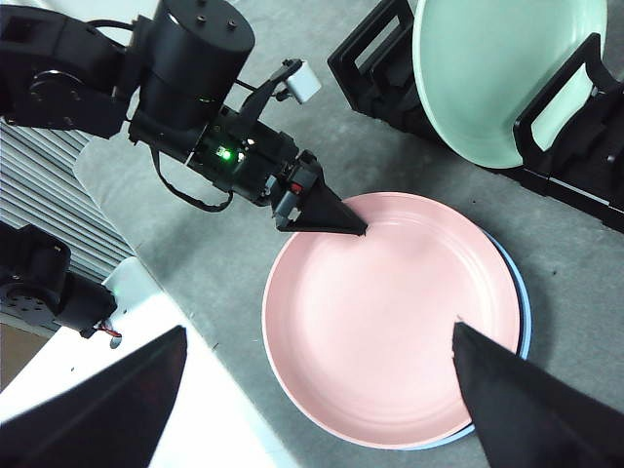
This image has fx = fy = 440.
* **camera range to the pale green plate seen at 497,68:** 14.7 inches
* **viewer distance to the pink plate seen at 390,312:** 15.3 inches
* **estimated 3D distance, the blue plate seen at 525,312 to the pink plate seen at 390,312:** 4.3 inches
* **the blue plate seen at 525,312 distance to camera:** 13.0 inches
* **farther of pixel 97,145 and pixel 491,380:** pixel 97,145
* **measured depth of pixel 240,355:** 17.6 inches
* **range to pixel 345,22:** 25.2 inches
